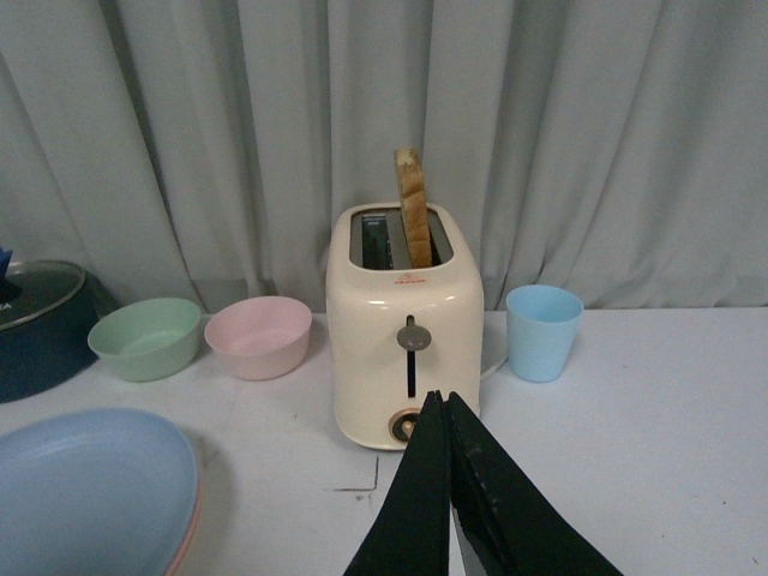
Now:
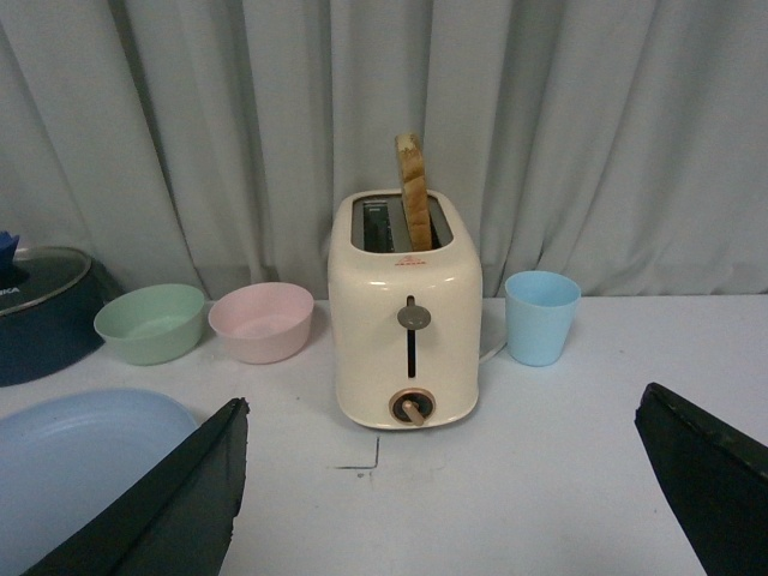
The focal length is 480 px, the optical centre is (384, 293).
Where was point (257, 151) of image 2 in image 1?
[254, 164]
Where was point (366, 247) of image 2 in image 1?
[365, 264]
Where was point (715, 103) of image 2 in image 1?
[719, 115]
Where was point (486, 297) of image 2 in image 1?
[487, 310]
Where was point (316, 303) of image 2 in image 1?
[314, 316]
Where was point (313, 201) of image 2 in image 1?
[311, 214]
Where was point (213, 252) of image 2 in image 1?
[209, 265]
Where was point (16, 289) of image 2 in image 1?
[8, 305]
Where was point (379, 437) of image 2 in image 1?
[379, 457]
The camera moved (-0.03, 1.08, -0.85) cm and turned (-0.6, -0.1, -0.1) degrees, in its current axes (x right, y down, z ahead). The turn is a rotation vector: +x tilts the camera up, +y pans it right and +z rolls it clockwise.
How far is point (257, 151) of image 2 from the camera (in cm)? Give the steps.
Same point in image 1: (254, 164)
Lens distortion: small
Without the rotation = (254, 164) rotated by (0.6, 0.1, 0.1) degrees = (255, 158)
Parallax in y = 158 − 151 = 7 px, too small to triangulate
Depth ≈ 52.1 cm
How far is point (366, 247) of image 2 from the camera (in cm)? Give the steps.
Same point in image 1: (365, 264)
Lens distortion: small
Without the rotation = (365, 264) rotated by (0.6, 0.1, 0.1) degrees = (366, 259)
Parallax in y = 259 − 247 = 12 px
Pixels from centre = 259 − 293 = -34 px
Depth = (focal length × move down − pixels from centre × move ahead) / parallax = (480 × 1.08 − (-34) × (-0.85)) / 12 = (518.4 − 28.9) / 12 = 489.5 / 12 = 40.8 cm
